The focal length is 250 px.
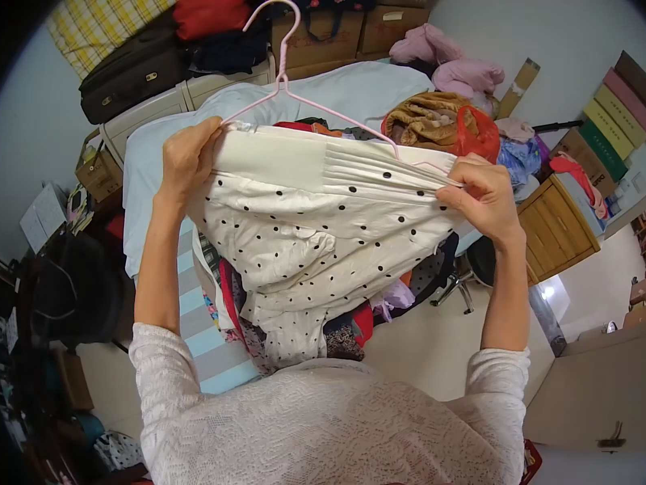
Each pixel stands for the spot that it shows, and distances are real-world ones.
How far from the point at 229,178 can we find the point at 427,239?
25.9 cm

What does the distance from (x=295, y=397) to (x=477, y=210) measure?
0.985 feet

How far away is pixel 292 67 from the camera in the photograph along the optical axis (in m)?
1.07

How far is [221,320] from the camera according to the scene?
76.2 cm

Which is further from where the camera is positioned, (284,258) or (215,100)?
(215,100)

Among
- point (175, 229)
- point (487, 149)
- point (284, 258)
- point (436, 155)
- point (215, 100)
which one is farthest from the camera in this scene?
point (215, 100)

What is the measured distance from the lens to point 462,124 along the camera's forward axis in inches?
27.82

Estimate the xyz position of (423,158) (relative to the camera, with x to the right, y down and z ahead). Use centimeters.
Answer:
(11.0, -9.5, 25.1)

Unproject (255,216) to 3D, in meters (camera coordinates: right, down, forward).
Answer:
(-0.101, -0.039, 0.365)

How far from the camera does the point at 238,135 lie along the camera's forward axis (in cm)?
26.0

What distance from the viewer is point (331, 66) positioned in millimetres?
1093

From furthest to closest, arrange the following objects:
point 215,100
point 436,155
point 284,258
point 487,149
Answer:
point 215,100
point 487,149
point 284,258
point 436,155

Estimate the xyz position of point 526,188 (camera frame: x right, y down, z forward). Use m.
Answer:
(1.044, -0.299, 0.946)

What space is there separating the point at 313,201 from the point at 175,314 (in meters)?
0.25

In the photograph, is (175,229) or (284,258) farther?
(284,258)

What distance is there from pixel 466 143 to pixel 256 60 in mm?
939

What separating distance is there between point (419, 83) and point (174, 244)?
1.24 metres

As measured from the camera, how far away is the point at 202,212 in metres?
0.36

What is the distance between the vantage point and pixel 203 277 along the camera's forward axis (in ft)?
2.66

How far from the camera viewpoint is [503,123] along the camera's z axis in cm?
98.3

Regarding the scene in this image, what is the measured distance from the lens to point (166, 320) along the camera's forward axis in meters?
0.29

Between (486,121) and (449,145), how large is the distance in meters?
0.24
